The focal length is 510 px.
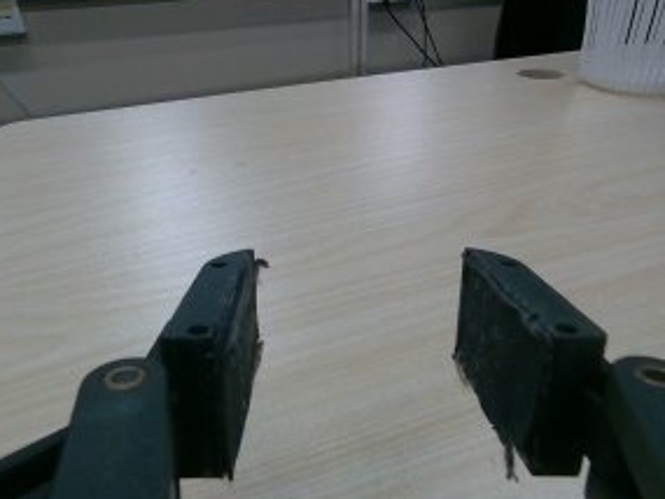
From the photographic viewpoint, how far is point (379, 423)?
6.41 inches

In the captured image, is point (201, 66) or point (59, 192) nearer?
point (59, 192)

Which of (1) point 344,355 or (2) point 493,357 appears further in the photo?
(1) point 344,355

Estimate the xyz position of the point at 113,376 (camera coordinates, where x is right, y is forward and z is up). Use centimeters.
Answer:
(-3.0, 6.8, -1.7)

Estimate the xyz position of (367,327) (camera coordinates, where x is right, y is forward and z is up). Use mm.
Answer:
(14, 205, -32)

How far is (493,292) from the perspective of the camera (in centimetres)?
8.5

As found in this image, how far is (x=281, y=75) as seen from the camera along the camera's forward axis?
1629mm

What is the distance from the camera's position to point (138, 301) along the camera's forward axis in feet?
0.74

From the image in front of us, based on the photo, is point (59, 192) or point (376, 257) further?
point (59, 192)

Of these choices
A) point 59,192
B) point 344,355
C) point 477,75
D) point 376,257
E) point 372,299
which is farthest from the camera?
point 477,75

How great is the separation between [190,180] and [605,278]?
254mm

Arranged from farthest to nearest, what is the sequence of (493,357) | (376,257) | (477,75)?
1. (477,75)
2. (376,257)
3. (493,357)

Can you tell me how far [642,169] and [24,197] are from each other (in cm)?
41.5

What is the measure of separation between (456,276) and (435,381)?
2.77 inches

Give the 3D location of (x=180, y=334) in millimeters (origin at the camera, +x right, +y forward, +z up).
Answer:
(-22, 72, -12)

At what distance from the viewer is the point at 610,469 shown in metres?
0.06

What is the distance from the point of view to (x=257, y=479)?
5.73 inches

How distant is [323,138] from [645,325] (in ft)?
0.91

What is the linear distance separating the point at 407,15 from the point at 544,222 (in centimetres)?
159.7

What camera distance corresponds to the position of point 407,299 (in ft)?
0.73

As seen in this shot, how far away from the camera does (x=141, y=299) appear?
225 millimetres

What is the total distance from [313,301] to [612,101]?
1.411 ft

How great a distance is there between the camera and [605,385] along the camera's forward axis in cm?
6.9
